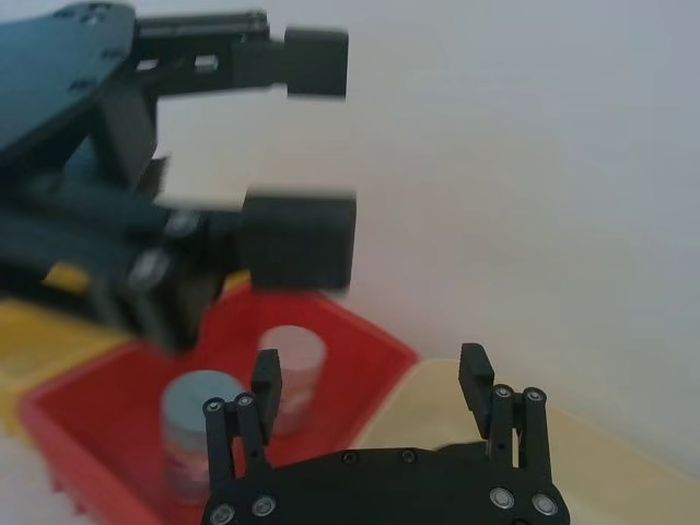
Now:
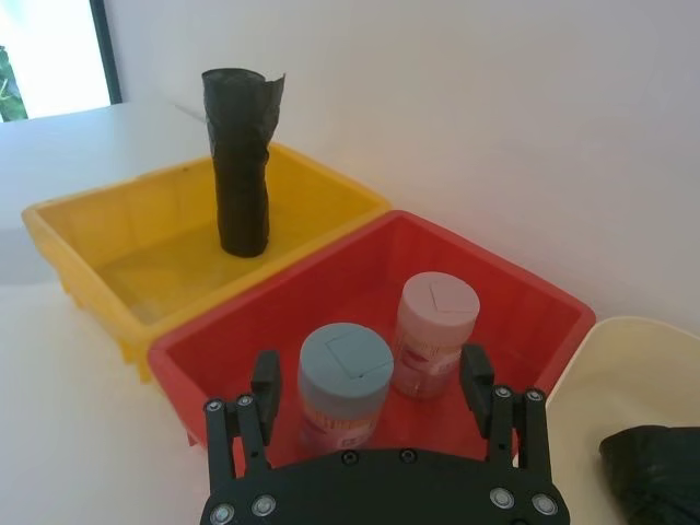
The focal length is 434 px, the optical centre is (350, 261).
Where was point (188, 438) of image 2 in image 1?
[52, 486]
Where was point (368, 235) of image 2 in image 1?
[238, 293]
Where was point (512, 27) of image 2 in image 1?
[357, 131]
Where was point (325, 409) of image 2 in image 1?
[185, 444]
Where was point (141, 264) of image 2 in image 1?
[11, 318]
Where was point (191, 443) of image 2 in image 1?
[55, 491]
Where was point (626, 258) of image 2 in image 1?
[447, 312]
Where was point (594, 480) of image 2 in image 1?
hidden
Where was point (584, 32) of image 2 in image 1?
[407, 142]
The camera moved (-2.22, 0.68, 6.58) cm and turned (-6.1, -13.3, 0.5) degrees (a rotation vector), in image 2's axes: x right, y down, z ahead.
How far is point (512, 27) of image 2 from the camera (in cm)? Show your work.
In image 1: (357, 131)
Lens distortion: small
With the camera's turn undone = (357, 131) rotated by (6.1, 13.3, -0.5) degrees = (461, 73)
Parallax in x = 461 - 512 = -51 px
Pixels from centre = 461 - 350 = 111 px
Depth = (focal length * move right - pixels from centre * move ahead) / parallax = (434 * (-2.22) - 111 * 6.58) / (-51) = (-963.48 - 730.38) / (-51) = -1693.86 / (-51) = 33.2 cm
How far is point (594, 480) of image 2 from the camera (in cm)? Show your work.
In image 1: hidden, so can't triangulate
Estimated depth: about 27.6 cm
